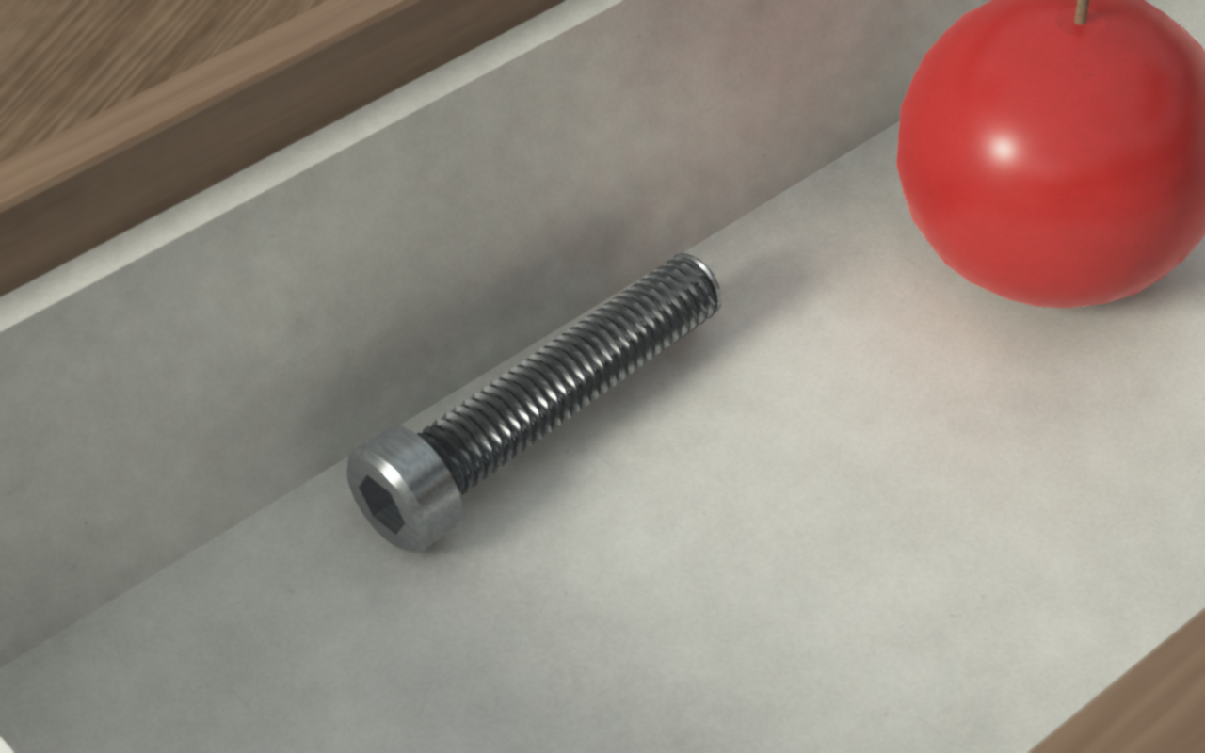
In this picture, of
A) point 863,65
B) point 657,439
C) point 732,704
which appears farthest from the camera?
point 863,65

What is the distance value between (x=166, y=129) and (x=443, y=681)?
0.118 meters

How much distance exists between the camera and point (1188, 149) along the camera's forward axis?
47.7 cm

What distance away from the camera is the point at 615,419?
0.497 meters

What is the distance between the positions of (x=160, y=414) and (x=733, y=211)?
0.157 meters

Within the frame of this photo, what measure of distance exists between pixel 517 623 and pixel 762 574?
0.165ft

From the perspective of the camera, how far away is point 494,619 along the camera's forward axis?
1.503 feet

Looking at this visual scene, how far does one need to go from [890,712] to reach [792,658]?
0.074 feet

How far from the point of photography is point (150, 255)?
1.381ft

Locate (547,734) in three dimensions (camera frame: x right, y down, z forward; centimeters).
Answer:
(-1.0, 6.8, 43.8)

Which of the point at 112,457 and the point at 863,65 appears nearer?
the point at 112,457

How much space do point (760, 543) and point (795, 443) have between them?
0.029 meters

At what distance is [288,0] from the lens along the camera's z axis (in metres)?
2.922

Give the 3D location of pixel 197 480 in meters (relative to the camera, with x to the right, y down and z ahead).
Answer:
(-0.081, 0.021, 0.463)

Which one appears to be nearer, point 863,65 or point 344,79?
point 344,79

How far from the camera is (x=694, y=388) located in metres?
0.503

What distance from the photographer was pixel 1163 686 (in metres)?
0.300

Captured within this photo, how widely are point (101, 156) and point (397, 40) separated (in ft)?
0.216

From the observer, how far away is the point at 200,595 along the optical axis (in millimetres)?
465

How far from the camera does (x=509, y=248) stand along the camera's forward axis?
0.491 meters

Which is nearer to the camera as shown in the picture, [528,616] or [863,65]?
[528,616]

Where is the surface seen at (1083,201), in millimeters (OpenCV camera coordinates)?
(99, -36, 474)

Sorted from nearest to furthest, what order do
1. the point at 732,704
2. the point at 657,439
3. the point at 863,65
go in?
the point at 732,704 → the point at 657,439 → the point at 863,65
